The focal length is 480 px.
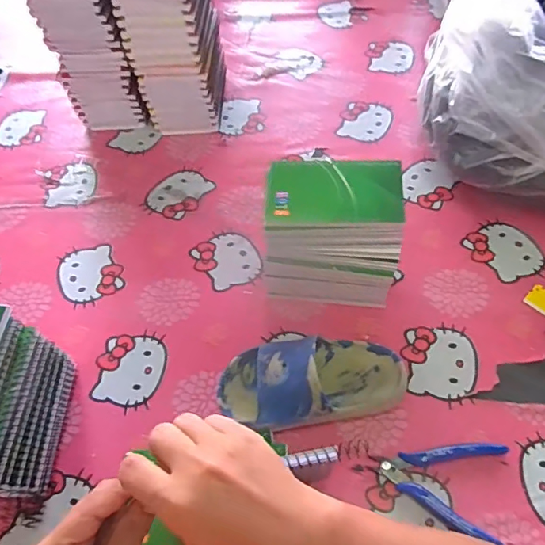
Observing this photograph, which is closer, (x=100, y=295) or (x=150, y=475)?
(x=150, y=475)

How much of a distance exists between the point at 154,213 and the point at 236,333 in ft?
0.694

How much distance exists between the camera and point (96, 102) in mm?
707

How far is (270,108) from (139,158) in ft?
0.662

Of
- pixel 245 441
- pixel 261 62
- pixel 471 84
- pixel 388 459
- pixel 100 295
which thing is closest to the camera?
pixel 245 441

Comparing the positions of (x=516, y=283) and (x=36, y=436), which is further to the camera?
(x=516, y=283)

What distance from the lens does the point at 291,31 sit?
0.849m

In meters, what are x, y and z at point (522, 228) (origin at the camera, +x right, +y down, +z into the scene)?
(0.296, -0.051, 0.570)

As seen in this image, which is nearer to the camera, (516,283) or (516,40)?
(516,40)

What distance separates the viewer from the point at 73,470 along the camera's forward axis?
17.83 inches

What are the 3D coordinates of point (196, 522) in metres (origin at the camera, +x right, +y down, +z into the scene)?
(-0.039, 0.130, 0.242)

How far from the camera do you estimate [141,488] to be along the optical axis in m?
0.255

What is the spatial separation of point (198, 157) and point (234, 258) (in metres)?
0.196

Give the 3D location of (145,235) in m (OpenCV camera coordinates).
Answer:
(-0.156, -0.044, 0.613)

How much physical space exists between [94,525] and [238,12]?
2.771 feet

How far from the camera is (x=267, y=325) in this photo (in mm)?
524

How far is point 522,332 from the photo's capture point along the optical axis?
19.18 inches

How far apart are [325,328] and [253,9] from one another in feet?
2.117

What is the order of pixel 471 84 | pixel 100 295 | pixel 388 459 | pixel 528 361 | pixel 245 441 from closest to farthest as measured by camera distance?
pixel 245 441 → pixel 388 459 → pixel 528 361 → pixel 471 84 → pixel 100 295

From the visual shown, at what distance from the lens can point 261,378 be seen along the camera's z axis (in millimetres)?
445

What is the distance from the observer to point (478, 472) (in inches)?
16.22

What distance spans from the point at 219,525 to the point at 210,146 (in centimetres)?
56.3

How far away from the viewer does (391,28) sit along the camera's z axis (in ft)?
2.717
